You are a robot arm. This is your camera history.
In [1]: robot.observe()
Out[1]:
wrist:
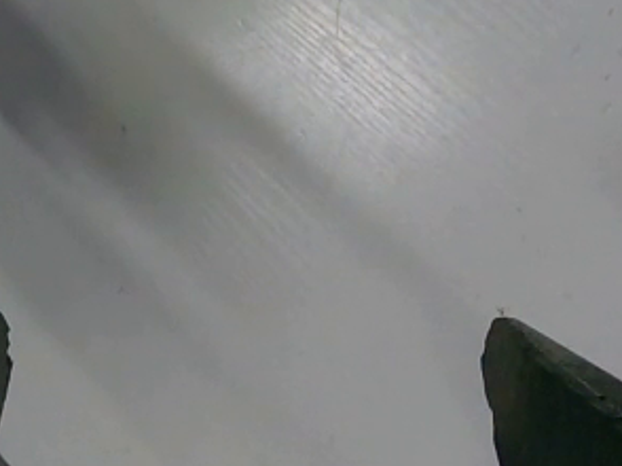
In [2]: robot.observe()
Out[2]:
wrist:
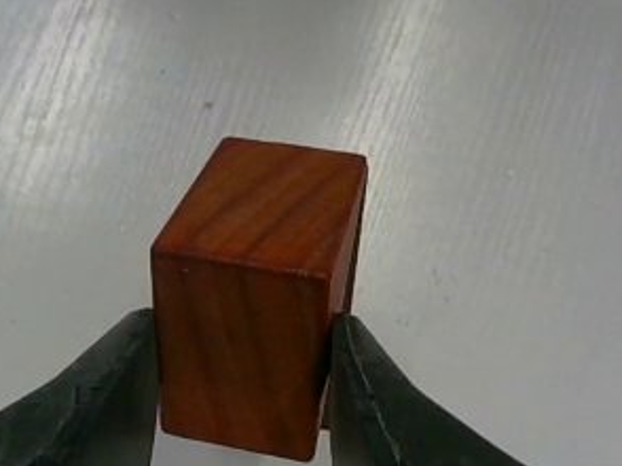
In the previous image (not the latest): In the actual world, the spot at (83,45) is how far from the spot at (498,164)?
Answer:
6.9in
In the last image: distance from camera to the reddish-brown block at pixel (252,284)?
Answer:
5.2in
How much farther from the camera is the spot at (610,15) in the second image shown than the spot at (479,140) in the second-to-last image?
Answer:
3.4in
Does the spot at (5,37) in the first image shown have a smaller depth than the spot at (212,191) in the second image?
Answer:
no
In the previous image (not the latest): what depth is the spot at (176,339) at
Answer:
13.5in
